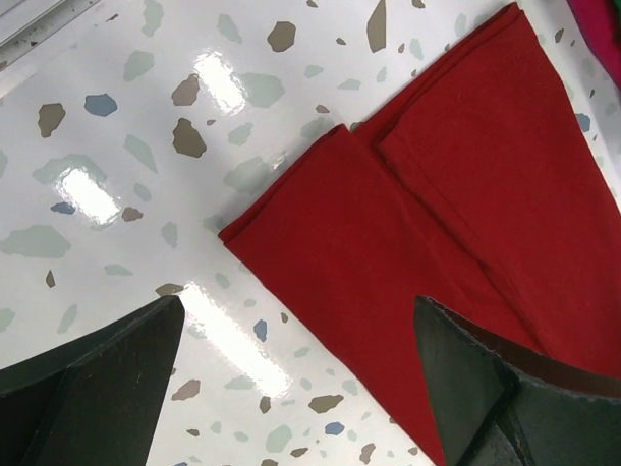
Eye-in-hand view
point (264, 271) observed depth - 256 mm
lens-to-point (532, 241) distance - 306 mm
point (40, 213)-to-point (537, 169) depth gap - 72 mm
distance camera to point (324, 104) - 247 mm
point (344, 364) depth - 288 mm
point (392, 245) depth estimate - 273 mm
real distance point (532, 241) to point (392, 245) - 123 mm
